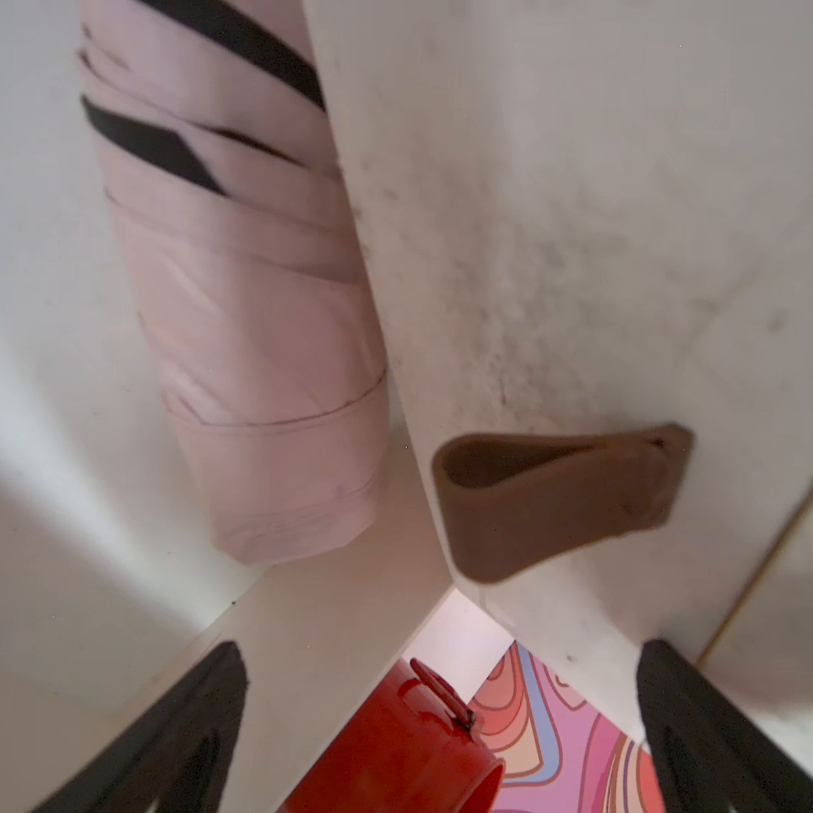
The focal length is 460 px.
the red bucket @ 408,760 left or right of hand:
Left.
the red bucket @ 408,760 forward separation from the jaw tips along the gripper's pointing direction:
3.5 cm.
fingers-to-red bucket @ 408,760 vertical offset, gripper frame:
Down by 10.1 cm.
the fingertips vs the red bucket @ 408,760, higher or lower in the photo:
Higher.
